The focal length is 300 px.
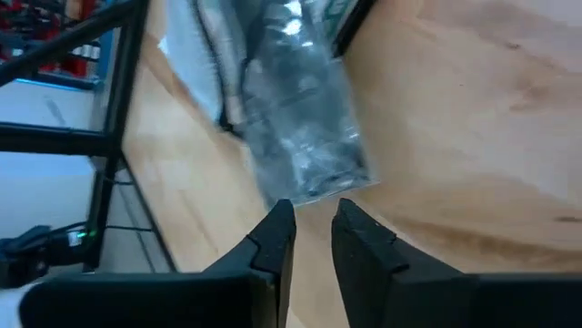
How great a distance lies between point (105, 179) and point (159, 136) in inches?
9.18

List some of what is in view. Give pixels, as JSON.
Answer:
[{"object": "clear plastic packet", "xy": [305, 137]}]

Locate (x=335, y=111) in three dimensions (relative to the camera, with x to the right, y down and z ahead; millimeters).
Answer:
(22, -25, 143)

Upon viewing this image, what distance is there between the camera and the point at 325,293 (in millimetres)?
172

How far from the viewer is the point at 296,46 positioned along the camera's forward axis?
0.497ft

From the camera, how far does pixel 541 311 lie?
3.6 centimetres

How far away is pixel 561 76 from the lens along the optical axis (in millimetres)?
100

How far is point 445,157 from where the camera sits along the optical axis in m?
0.13

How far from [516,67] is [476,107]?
1.9cm

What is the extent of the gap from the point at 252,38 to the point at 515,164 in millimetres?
132

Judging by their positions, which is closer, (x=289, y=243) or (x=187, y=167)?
(x=289, y=243)

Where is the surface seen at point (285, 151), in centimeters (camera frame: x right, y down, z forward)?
(-0.2, -0.6, 14.9)

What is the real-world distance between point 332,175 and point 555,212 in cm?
8.1

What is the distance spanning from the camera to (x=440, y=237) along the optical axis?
12.6cm

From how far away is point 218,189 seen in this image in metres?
0.27

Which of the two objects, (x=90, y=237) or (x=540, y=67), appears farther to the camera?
(x=90, y=237)

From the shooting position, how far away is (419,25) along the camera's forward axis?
0.451ft
